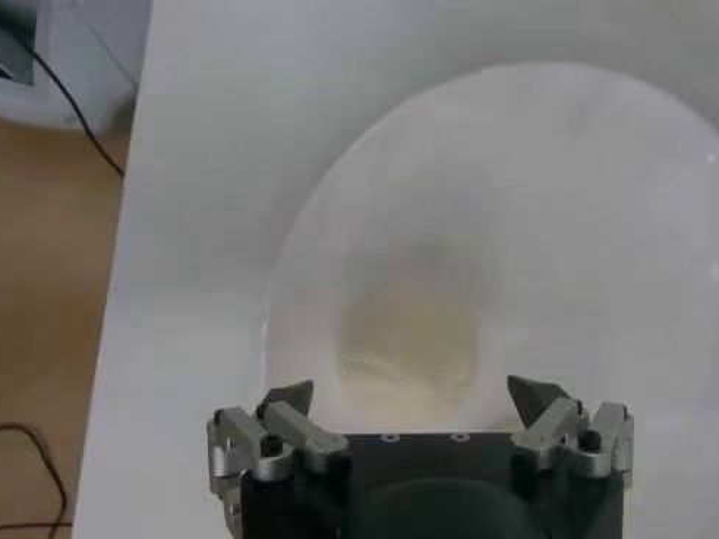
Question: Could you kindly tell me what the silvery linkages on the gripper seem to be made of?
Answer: They seem to be made of metal.

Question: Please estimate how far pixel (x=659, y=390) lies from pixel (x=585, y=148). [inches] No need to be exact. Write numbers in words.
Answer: six inches

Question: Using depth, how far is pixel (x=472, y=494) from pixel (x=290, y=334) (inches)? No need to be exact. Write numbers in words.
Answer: six inches

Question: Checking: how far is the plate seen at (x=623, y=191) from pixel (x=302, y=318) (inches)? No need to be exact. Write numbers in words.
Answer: eight inches

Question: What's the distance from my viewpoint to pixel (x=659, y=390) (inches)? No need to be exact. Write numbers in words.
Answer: eleven inches

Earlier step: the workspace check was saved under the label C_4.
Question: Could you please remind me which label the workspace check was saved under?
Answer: The workspace check was saved under the label C_4.

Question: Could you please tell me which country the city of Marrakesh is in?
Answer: Morocco.

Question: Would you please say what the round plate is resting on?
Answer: On a white tabletop.

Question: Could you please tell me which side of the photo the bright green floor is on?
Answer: The left, but it's brown, not green.

